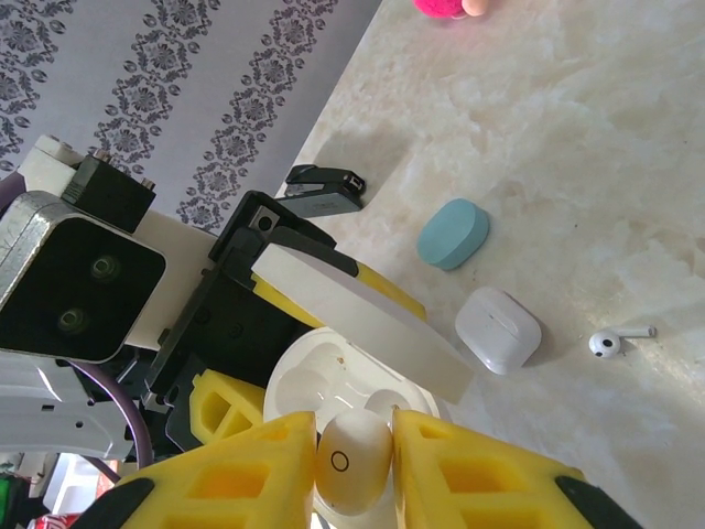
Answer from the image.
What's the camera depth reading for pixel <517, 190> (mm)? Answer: 330
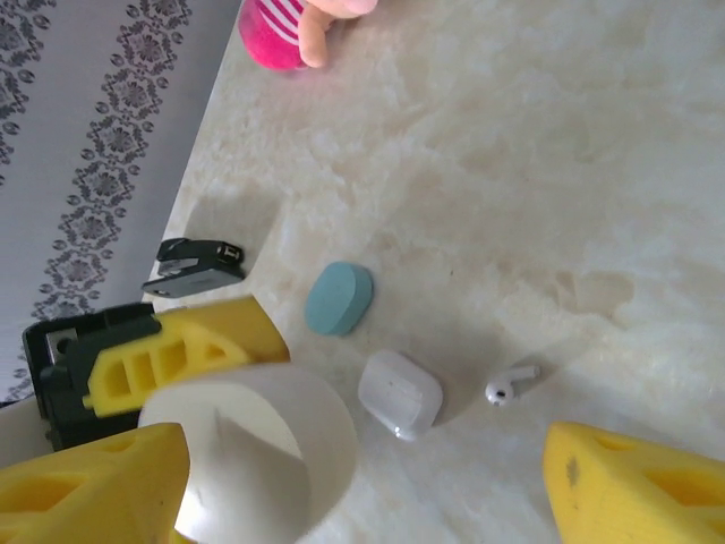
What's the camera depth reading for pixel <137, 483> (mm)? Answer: 75
